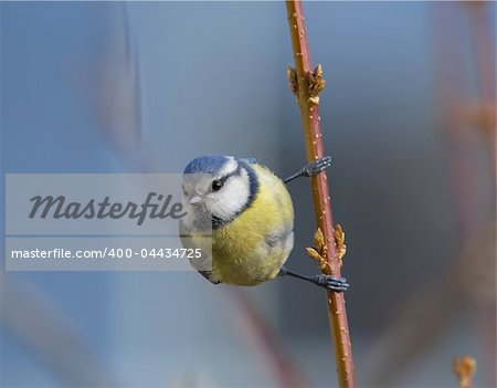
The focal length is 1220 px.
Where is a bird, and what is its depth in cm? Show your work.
Location: (243, 221)
Opposite edges: (190, 161), (331, 290)
Apparent span = √((331 − 190)² + (290 − 161)²) = 191 px
Actual span ≈ 7.8 cm
Depth = focal length × actual span / apparent span = 1220 × 7.8 / 191 = 49.8 cm
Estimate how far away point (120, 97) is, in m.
0.42
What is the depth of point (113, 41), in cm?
42.5
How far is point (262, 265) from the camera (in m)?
0.49
